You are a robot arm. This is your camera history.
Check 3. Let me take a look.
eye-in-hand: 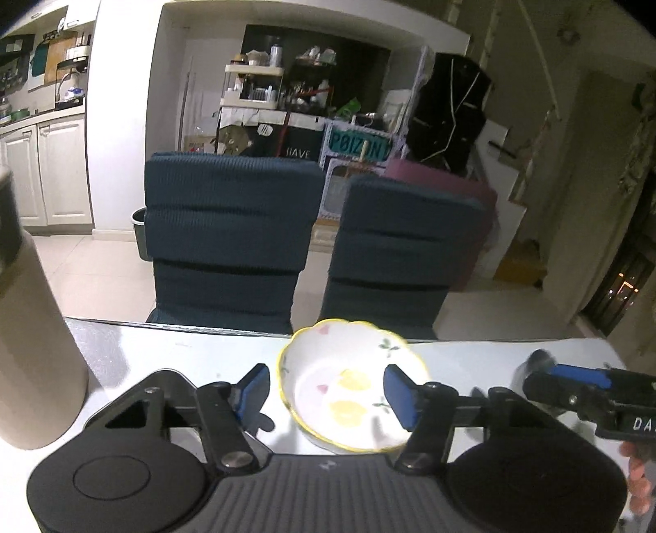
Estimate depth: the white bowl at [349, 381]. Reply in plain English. The camera is 1.0 feet from the white bowl at [349, 381].
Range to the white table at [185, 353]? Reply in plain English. It's roughly 0.9 feet from the lens.
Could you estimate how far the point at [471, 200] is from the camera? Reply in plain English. That's 2.2 feet.
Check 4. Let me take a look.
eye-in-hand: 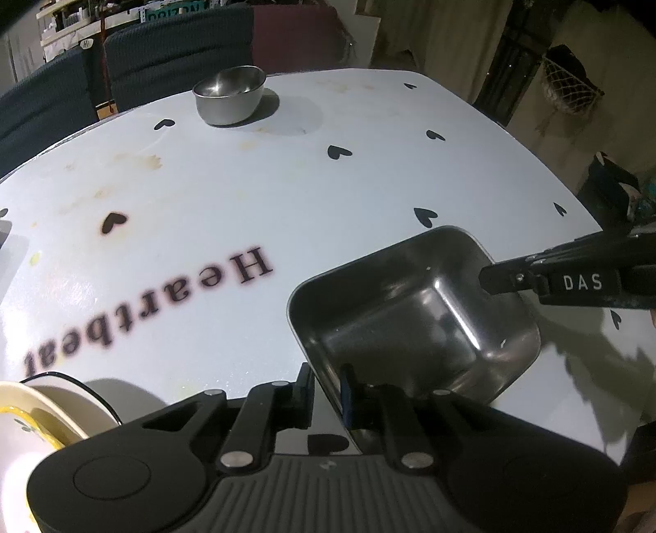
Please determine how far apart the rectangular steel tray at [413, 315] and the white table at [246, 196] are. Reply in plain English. Roughly 0.5 feet.
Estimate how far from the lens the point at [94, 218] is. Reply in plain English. I'd say 0.7 feet.
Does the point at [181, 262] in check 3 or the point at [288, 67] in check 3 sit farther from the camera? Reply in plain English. The farther one is the point at [288, 67] in check 3.
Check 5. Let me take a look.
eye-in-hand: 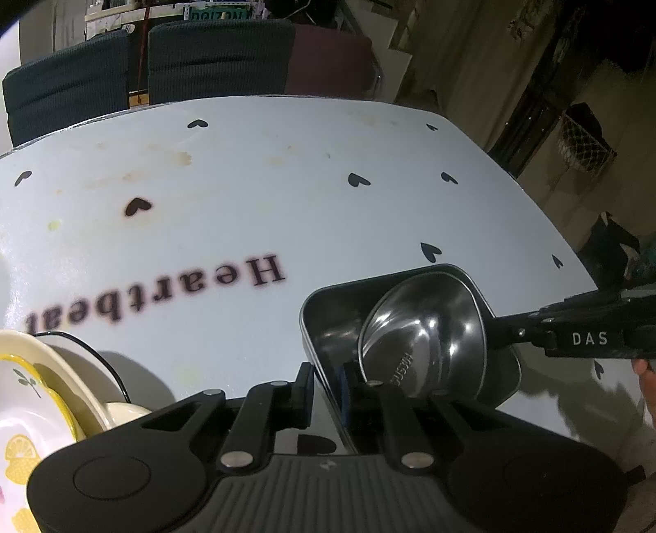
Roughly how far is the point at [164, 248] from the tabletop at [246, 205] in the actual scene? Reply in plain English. 0.3 feet
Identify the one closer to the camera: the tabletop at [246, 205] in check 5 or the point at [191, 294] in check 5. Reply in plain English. That's the point at [191, 294] in check 5.
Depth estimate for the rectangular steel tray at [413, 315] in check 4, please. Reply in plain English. I'd say 0.7 feet.
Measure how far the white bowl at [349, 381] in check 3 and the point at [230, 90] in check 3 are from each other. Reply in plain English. I'd say 5.4 feet.
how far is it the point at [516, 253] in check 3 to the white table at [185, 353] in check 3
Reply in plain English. About 9.0 feet, straight-line.
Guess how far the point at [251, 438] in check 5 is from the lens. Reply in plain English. Estimated at 0.2 feet.
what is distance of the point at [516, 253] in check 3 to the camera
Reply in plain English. I'd say 7.5 feet.
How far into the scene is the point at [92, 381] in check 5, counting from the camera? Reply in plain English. Maybe 0.4 feet.
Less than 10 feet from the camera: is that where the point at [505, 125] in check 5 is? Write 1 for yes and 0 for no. 1
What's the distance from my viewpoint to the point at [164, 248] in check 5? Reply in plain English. Approximately 0.7 feet.
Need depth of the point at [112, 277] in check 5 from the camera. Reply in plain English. It's 0.6 feet away.
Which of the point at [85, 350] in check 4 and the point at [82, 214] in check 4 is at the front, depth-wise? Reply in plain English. The point at [85, 350] in check 4 is nearer.
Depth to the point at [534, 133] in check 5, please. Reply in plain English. Around 5.6 feet.
